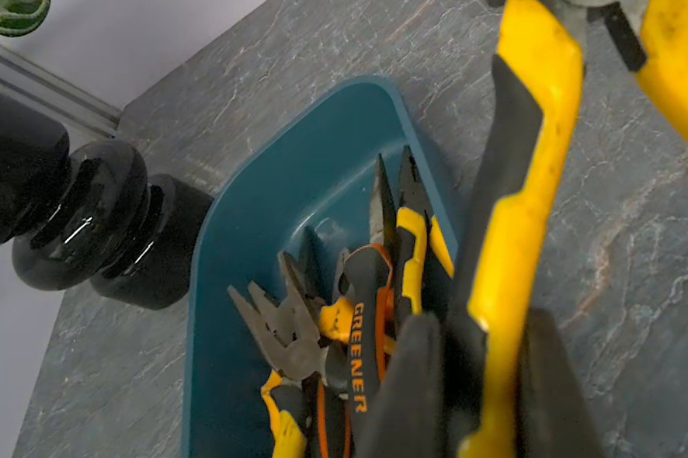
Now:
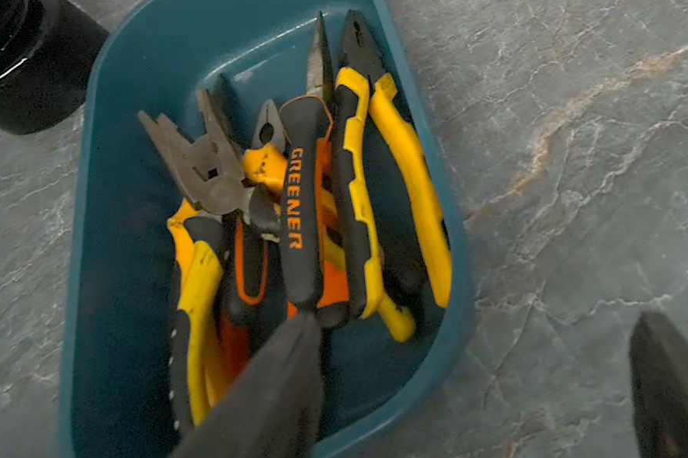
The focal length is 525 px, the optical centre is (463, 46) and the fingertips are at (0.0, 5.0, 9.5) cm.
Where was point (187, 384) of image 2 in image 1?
out of view
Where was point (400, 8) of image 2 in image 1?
[451, 133]
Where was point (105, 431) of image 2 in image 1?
out of view
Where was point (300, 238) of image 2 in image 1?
[365, 401]
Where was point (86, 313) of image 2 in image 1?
out of view
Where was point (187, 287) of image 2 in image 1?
out of view
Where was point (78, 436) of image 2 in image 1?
out of view
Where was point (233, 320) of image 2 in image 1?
out of view
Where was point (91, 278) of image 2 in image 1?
[201, 455]
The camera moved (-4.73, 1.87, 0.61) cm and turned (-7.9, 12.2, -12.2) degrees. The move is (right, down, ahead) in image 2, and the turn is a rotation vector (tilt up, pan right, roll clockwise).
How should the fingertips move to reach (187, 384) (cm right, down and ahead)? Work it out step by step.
Same point in image 1: out of view, so can't triangulate
Estimated depth ≈ 19.9 cm
Right of the camera ≈ -10.5 cm
Down from the camera ≈ 12.1 cm
Offset = (right, down, depth) − fingertips = (-10.5, 12.1, 19.9) − (0.0, 5.0, 9.5) = (-10.5, 7.1, 10.4) cm
Between the fingers? no
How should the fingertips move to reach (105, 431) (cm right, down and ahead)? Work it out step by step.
Same point in image 1: out of view, so can't triangulate
Estimated depth ≈ 19.9 cm
Right of the camera ≈ -13.6 cm
Down from the camera ≈ 13.7 cm
Offset = (right, down, depth) − fingertips = (-13.6, 13.7, 19.9) − (0.0, 5.0, 9.5) = (-13.6, 8.7, 10.4) cm
Between the fingers? no
